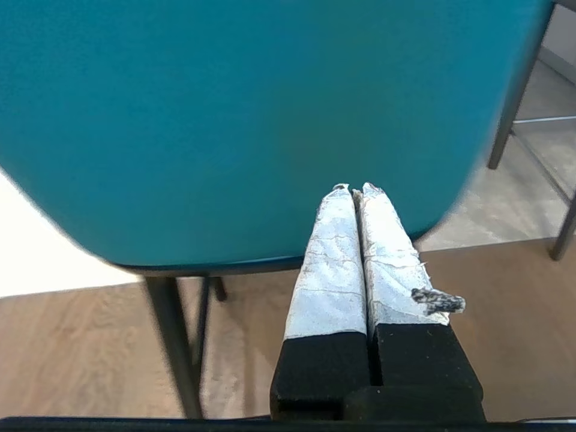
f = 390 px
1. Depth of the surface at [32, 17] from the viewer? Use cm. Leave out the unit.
18.0
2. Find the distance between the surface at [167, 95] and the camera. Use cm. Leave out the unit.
20.9
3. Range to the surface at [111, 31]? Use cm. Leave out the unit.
18.4
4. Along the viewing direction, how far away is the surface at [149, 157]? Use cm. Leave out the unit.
24.1
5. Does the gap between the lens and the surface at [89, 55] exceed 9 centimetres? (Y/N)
Y
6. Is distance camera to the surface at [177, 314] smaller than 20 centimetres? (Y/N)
N
